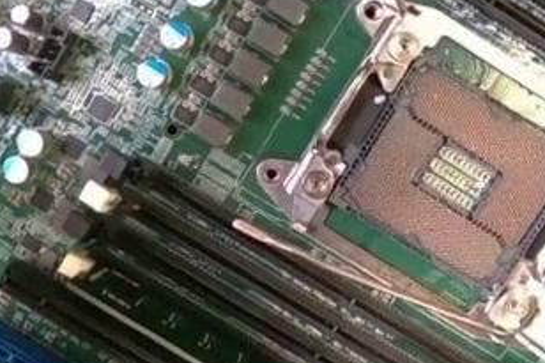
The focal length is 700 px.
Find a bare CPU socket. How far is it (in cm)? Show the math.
Pixel: (450, 172)
Endpoints: (374, 126), (540, 231)
Span in pixels = √((540 − 374)² + (231 − 126)²) = 196 px
Actual span ≈ 5.9 cm
Depth = focal length × actual span ÷ span in pixels = 700 × 5.9 ÷ 196 = 21.1 cm
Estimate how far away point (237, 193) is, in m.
0.210
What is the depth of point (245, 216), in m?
0.211
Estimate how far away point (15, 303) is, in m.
0.218
